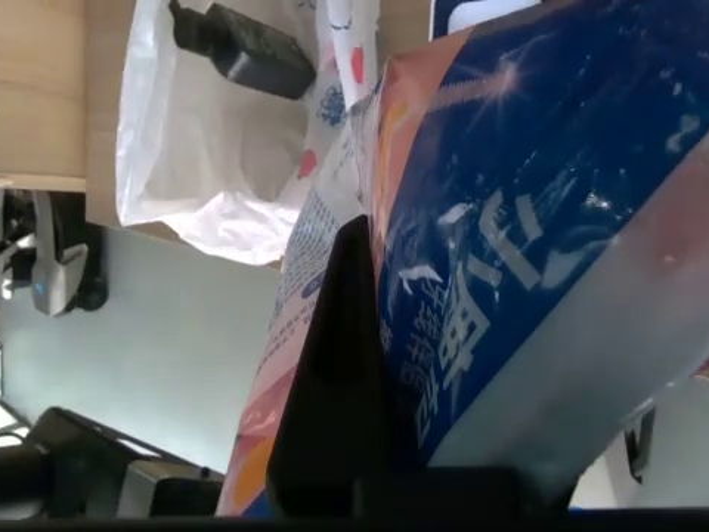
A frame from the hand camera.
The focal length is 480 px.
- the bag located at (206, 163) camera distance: 0.49m
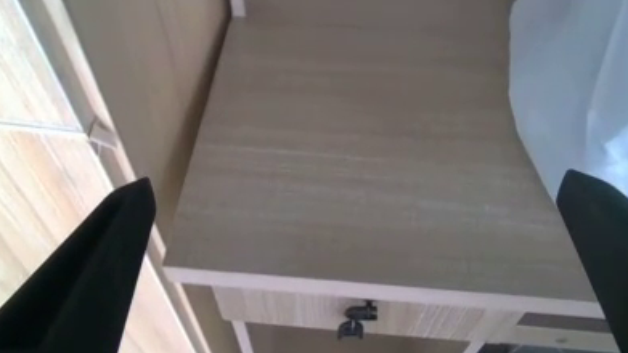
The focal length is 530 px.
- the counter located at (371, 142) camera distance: 0.50m
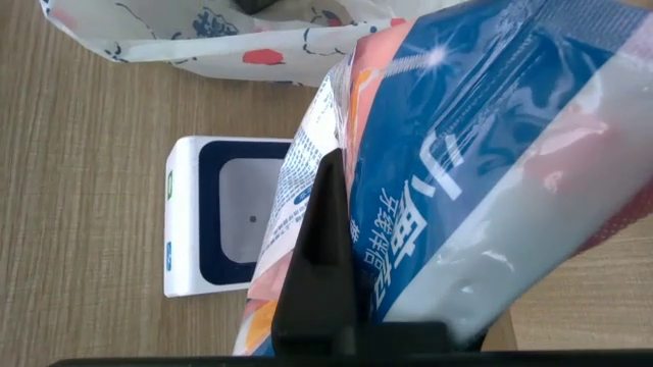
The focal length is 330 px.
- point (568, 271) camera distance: 0.29m
